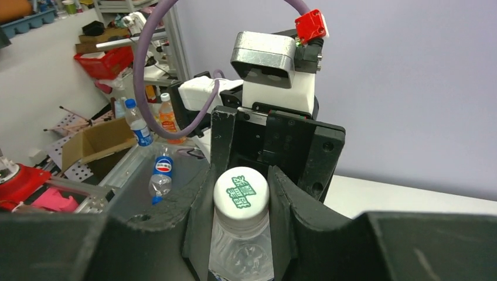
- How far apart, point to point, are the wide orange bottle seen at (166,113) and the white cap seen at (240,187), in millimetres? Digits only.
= 862
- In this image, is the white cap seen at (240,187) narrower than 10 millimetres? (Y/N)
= N
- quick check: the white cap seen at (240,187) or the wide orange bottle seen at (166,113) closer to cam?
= white cap
